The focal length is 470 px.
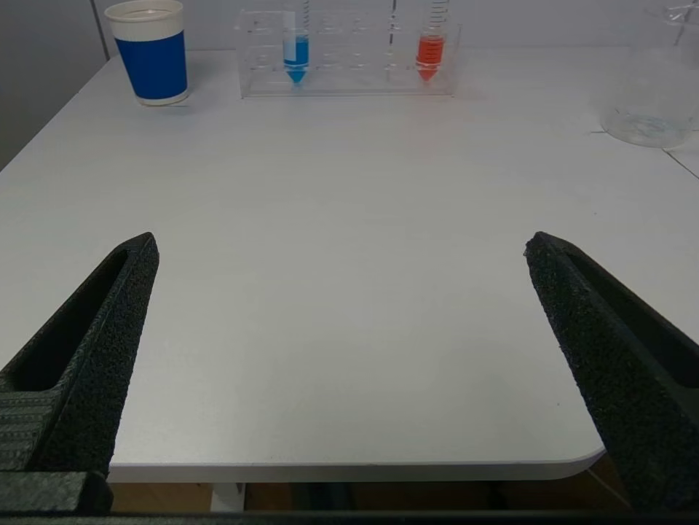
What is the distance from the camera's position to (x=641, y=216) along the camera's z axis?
0.371m

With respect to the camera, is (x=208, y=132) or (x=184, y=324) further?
(x=208, y=132)

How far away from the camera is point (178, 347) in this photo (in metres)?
0.261

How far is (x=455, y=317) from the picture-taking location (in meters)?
0.288

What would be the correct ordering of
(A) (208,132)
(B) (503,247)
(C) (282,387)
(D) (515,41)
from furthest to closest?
(D) (515,41) > (A) (208,132) > (B) (503,247) > (C) (282,387)

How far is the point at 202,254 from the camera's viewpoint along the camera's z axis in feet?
1.050

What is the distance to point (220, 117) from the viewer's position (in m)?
0.485

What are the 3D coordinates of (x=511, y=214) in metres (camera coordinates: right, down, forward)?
(0.122, -0.037, 0.368)

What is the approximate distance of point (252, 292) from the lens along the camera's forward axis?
29.6 centimetres

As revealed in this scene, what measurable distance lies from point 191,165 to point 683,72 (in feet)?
1.383

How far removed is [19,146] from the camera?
0.781m

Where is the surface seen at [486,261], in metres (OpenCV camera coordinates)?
(0.091, -0.001, 0.326)

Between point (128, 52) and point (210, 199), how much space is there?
0.713 ft

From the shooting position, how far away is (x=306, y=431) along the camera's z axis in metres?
0.229

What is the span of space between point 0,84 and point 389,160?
68.3cm

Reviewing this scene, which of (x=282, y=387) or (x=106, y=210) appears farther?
(x=106, y=210)

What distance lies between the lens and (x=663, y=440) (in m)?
0.078

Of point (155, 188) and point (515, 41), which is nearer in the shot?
point (155, 188)

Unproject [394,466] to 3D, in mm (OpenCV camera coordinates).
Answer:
(20, 94, 221)

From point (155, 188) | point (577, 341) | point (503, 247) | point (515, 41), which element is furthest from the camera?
point (515, 41)

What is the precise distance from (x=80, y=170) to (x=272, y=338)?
26.6 cm

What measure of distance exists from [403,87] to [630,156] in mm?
240

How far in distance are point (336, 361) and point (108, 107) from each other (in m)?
0.421
